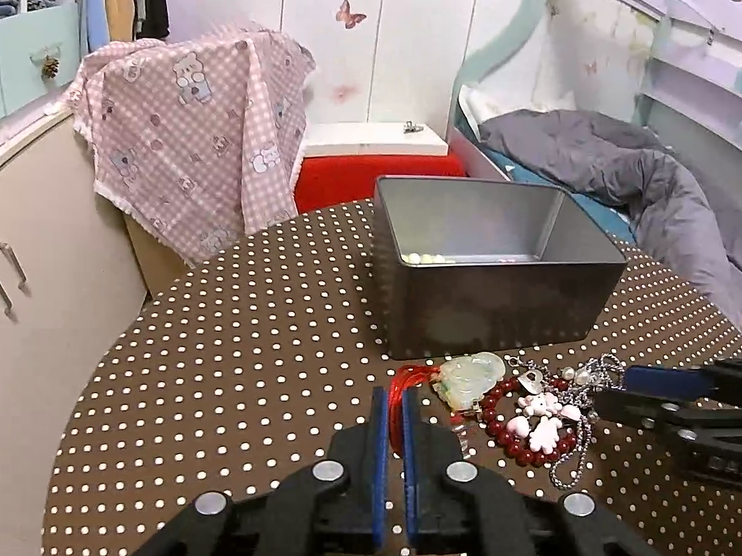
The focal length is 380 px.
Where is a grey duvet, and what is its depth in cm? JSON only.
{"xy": [667, 215], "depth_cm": 77.1}
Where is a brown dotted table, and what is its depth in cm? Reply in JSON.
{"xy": [221, 392], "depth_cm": 18.5}
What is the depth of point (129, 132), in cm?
68.7
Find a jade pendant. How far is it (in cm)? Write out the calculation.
Pixel: (469, 376)
Endpoints: (452, 359), (485, 393)
Size in pixels = √((485 − 452)² + (393 − 359)²) = 47 px
Real size ≈ 2.6 cm
Distance = focal length × real size ÷ size in pixels = 380 × 2.6 ÷ 47 = 21.0 cm
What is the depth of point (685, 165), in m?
1.071
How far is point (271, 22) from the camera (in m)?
1.120
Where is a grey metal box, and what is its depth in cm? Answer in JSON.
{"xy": [490, 270], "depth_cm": 17.6}
